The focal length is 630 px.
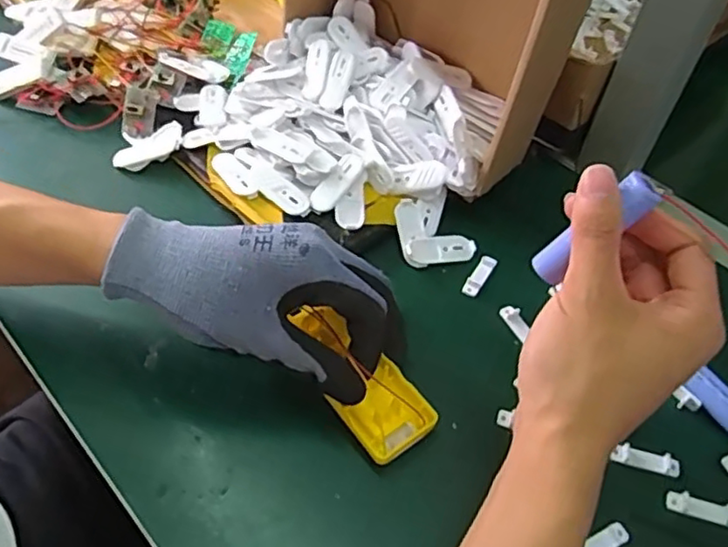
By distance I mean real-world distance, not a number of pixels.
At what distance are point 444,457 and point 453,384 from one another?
0.154 ft

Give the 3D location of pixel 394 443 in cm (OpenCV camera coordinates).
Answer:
(1.7, 9.1, 34.0)

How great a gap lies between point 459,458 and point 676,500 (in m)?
0.113

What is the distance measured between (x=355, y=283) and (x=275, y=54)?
26.5 centimetres

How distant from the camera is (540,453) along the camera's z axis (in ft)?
0.856

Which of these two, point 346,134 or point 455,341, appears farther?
point 346,134

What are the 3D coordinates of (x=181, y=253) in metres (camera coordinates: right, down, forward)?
(-0.091, -0.010, 0.313)

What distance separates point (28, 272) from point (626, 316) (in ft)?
0.964

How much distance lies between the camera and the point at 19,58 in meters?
0.524

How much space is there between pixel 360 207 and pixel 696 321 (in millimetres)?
231

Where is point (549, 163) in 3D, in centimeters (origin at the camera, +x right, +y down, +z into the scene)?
(14.7, -8.7, 50.3)

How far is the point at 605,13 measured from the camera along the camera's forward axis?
630 mm

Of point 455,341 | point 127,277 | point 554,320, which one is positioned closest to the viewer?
point 554,320

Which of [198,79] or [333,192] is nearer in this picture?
[333,192]

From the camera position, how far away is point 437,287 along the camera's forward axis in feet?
1.377

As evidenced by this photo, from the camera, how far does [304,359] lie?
0.318 meters

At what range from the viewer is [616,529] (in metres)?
0.317

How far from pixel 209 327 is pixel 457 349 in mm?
156

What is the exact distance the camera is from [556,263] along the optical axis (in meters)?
0.309

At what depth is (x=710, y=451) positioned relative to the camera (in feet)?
1.129

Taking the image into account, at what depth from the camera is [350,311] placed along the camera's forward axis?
1.059 feet

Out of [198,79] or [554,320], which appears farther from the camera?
[198,79]

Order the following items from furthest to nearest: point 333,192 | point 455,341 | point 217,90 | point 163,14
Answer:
point 163,14 → point 217,90 → point 333,192 → point 455,341
